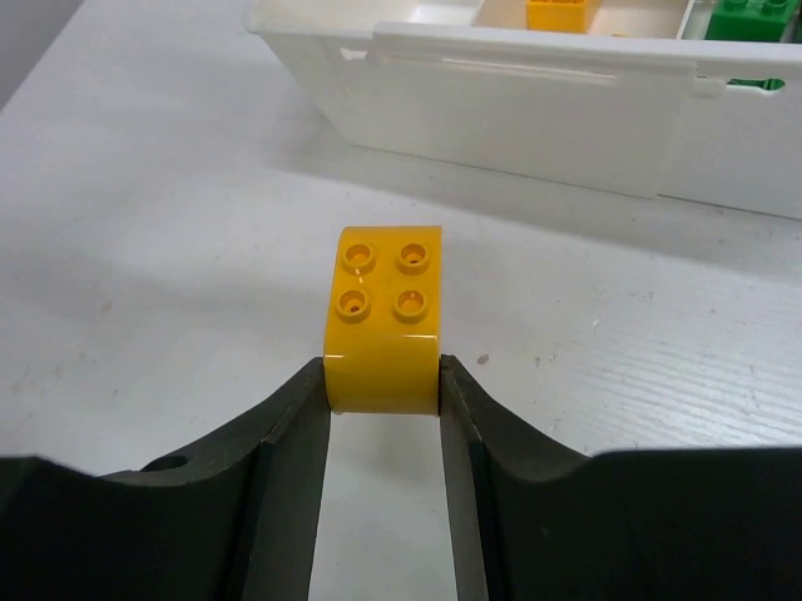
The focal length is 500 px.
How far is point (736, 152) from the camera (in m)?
0.183
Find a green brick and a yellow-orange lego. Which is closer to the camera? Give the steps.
Green brick: pixel (739, 19), depth ≈ 22.9 cm
Yellow-orange lego: pixel (382, 326), depth ≈ 13.9 cm
Comparison: 13.9 < 22.9
Closer to the camera: yellow-orange lego
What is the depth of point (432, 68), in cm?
20.6
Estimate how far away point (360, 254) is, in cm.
15.5
